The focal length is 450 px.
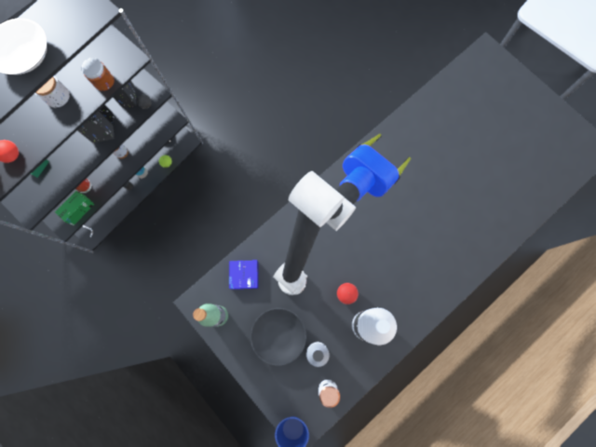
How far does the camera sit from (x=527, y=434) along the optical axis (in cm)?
101.4

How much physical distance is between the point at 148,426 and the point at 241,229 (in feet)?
3.45

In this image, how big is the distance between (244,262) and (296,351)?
30.1 cm

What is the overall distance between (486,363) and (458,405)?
0.679 feet

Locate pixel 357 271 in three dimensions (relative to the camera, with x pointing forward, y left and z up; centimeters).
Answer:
(136.1, -17.9, -14.5)

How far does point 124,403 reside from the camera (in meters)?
1.43

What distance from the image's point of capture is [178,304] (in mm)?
1357

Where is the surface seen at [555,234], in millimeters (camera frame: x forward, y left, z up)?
(2216, -1266, -53)

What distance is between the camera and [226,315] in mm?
1324

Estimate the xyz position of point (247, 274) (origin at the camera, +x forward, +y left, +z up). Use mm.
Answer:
(1340, 151, -151)

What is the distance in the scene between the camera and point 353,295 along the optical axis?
1295 mm

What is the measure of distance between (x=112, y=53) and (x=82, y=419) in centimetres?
121.7

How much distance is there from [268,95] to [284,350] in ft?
5.06

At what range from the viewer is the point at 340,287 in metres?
1.31

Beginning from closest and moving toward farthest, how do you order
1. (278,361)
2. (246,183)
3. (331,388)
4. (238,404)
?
(331,388) < (278,361) < (238,404) < (246,183)

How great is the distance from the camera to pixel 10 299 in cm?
223.4

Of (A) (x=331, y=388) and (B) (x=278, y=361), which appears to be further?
(B) (x=278, y=361)

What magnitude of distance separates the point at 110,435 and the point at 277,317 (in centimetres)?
55.1

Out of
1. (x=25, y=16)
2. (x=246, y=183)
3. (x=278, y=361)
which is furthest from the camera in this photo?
(x=246, y=183)

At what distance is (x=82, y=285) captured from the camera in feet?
7.34

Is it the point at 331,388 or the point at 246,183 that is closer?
the point at 331,388

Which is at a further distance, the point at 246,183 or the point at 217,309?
the point at 246,183

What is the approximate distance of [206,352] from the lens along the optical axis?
7.050ft
